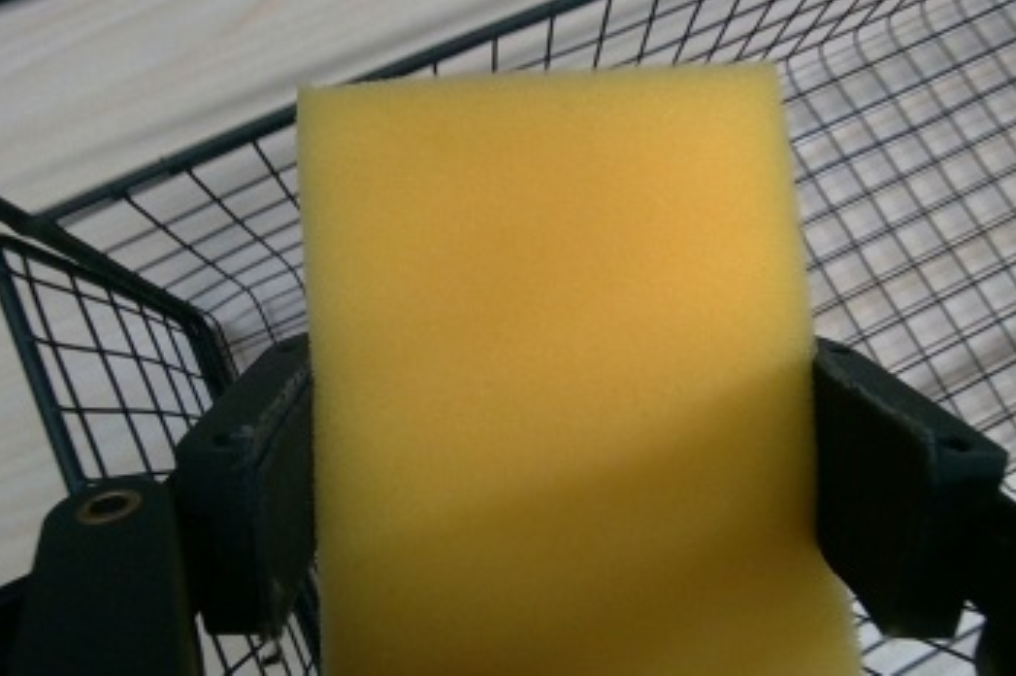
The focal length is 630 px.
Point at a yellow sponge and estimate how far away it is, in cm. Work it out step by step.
Position in the image: (551, 371)
Edges: (316, 392), (808, 368)
Size in pixels = √((808 − 316)² + (392 − 368)²) = 493 px
Actual size ≈ 6.4 cm
Distance = focal length × actual size / size in pixels = 630 × 6.4 / 493 = 8.2 cm
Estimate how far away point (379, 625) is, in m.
0.078
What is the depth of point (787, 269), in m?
0.083
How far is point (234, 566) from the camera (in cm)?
6.6
